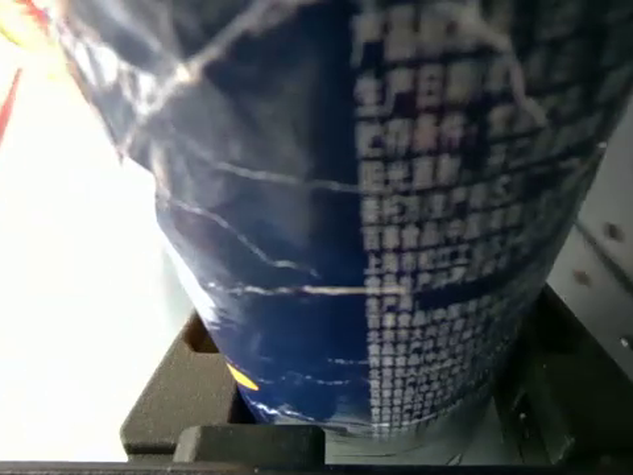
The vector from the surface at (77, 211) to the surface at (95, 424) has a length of 0.159m.
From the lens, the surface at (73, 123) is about 0.386m away.
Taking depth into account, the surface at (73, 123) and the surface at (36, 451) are 0.279m apart.
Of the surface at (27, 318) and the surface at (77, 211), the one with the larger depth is the surface at (77, 211).
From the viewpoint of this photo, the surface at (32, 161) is 0.361m away.
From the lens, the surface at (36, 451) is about 0.205m away.
